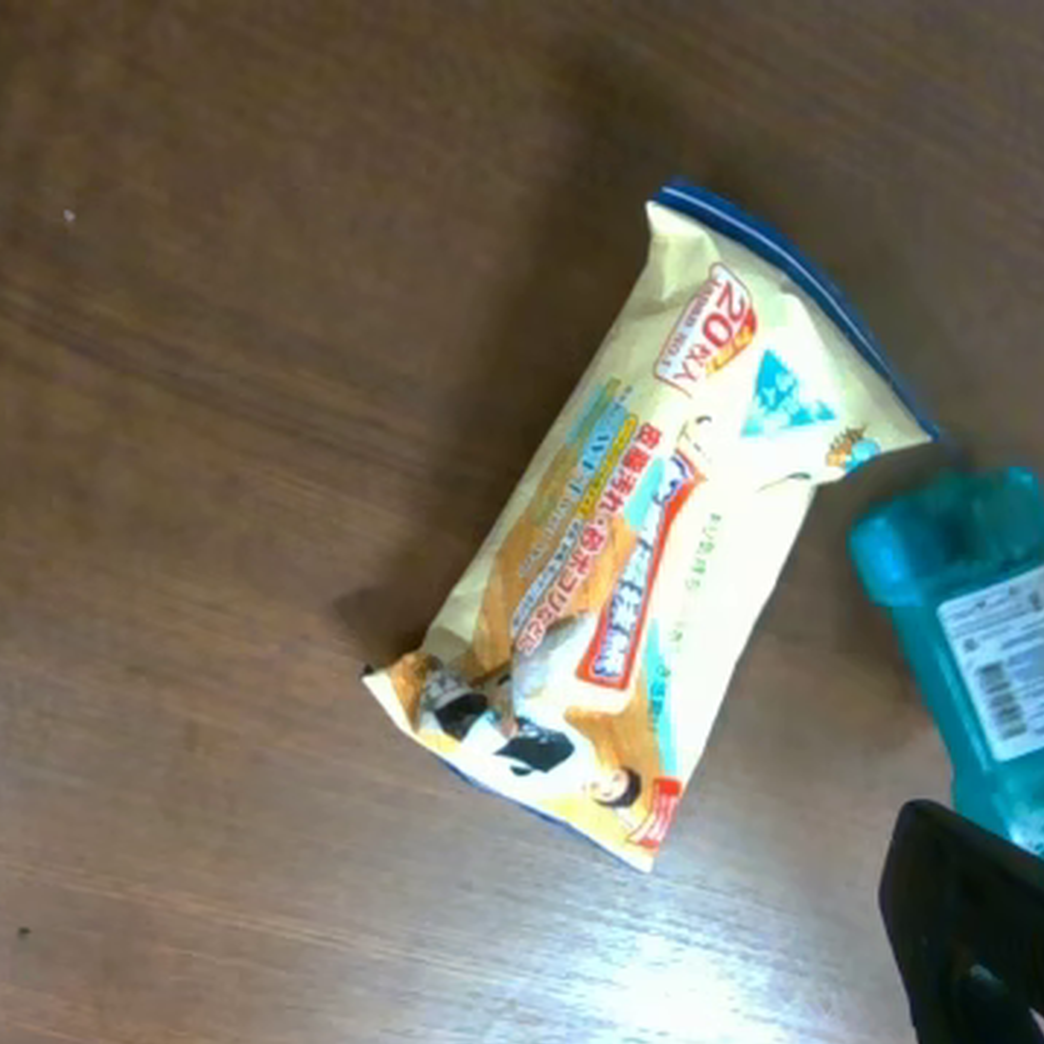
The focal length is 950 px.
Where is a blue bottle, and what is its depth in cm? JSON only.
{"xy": [955, 549], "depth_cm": 33.9}
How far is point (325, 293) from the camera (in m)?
0.320
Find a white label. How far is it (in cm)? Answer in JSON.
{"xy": [1013, 622], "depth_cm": 32.8}
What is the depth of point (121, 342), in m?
0.311
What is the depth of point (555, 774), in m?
0.309
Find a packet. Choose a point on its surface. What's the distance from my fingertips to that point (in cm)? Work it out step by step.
Where the fingertips would meet: pixel (418, 860), depth ≈ 9.5 cm
Packet: pixel (558, 686), depth ≈ 29.5 cm
Ahead = object depth − fingertip depth = 29.5 − 9.5 = 20.0 cm
Right of the fingertips ≈ 4.1 cm
Down from the fingertips ≈ 1.6 cm
Total distance = √(ahead² + right² + down²) = √(20.0² + 4.1² + 1.6²) = 20.5 cm
